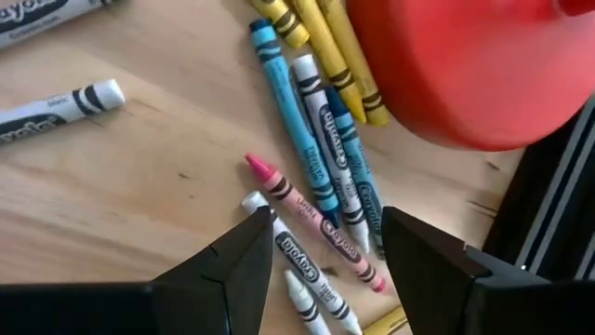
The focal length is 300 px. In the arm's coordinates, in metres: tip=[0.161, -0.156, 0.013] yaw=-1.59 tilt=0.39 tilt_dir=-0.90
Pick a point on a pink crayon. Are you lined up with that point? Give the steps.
Pink crayon: at (311, 219)
Going straight down, the gripper lands at: (311, 203)
Offset right in the image ≈ 0.000 m
Offset up in the image ≈ -0.007 m
Image right, in the arm's axes = (cos(yaw), sin(yaw)) = (cos(-1.59), sin(-1.59)) = (-0.019, -1.000)
Image up, in the arm's axes = (-sin(yaw), cos(yaw)) = (1.000, -0.019)
Move = offset right × image right + offset up × image up = 0.000 × (-0.019, -1.000) + (-0.007) × (1.000, -0.019) = (-0.007, 0.000) m
New position = tip + move = (0.161, -0.156) + (-0.007, 0.000) = (0.154, -0.156) m
Distance to move = √((-0.007)² + 0.000²) = 0.007 m
Lined up (within 0.02 m)? 0.007 < 0.02, so yes
